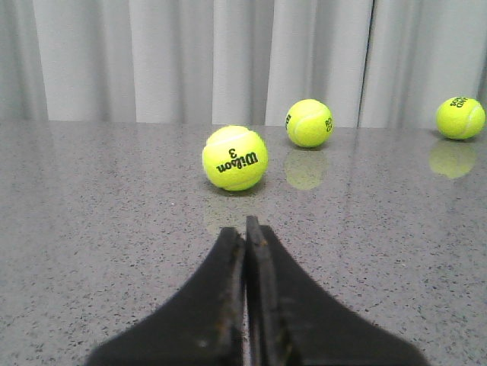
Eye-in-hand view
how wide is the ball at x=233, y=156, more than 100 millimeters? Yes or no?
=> no
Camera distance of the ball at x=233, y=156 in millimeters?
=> approx. 365 millimeters
